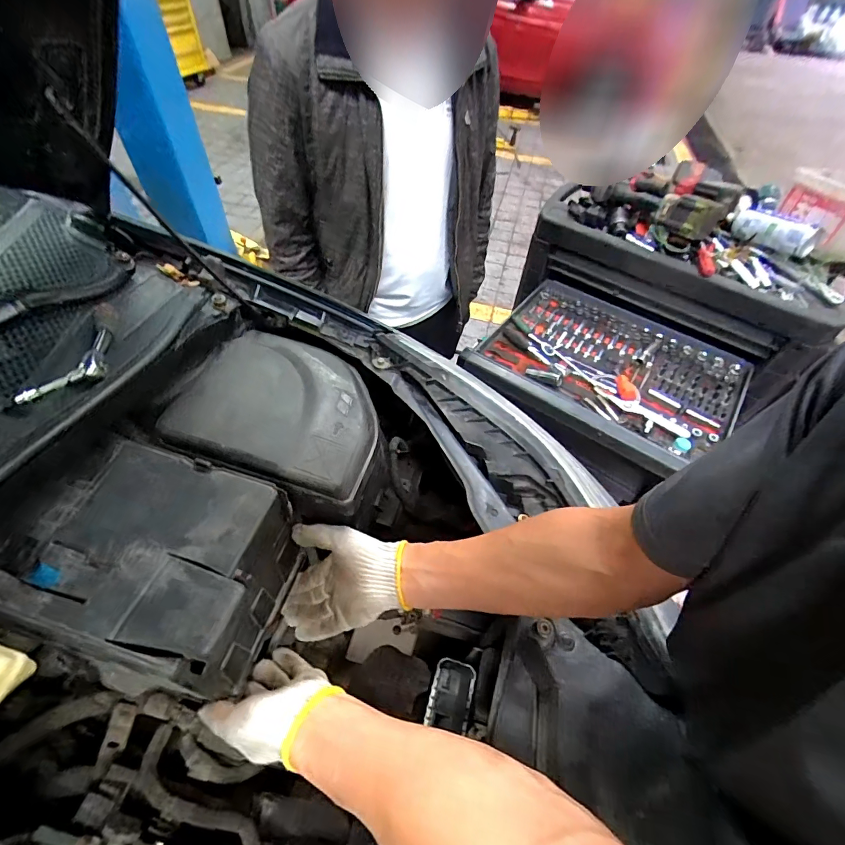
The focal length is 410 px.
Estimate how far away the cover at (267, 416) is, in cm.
53.6
